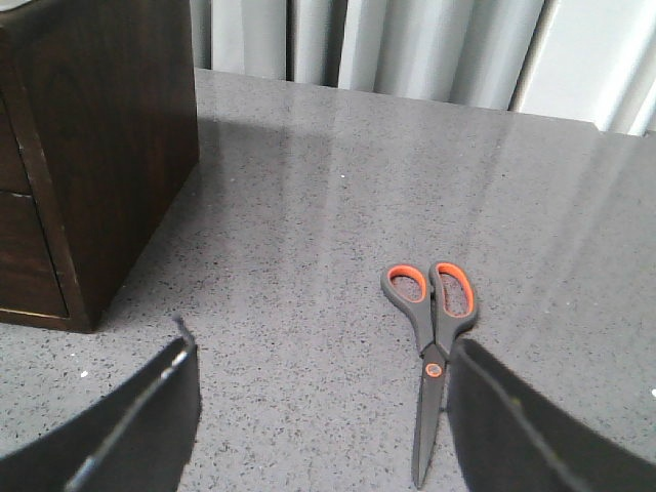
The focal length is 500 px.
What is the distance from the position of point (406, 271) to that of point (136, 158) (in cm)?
23.2

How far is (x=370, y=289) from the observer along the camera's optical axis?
0.41 m

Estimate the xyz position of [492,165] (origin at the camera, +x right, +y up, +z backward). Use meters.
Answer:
(0.192, 0.083, -0.601)

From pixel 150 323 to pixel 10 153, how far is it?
0.497 feet

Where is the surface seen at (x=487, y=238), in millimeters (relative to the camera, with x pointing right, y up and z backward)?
(150, -3, -486)

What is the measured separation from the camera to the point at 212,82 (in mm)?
706

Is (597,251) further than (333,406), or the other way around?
(597,251)

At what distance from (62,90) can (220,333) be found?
0.19m

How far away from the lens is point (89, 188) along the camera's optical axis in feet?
1.03

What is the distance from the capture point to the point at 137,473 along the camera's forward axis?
8.0cm

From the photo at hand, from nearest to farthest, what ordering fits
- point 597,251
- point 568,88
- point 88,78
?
point 88,78 < point 597,251 < point 568,88

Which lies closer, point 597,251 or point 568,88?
point 597,251

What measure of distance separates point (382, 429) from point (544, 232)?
0.29 m

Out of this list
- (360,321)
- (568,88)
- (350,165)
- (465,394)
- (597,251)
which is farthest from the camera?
(568,88)

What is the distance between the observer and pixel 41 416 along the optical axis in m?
0.30

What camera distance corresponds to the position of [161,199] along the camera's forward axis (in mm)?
447

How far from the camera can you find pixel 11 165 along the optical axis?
265 mm

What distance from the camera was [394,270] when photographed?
422mm

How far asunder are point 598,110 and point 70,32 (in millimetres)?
679

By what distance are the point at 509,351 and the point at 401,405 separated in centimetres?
10.2

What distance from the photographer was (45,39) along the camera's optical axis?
0.25 m

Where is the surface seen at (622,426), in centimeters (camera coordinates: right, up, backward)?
(19.2, -12.7, -33.5)

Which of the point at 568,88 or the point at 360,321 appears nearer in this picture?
the point at 360,321
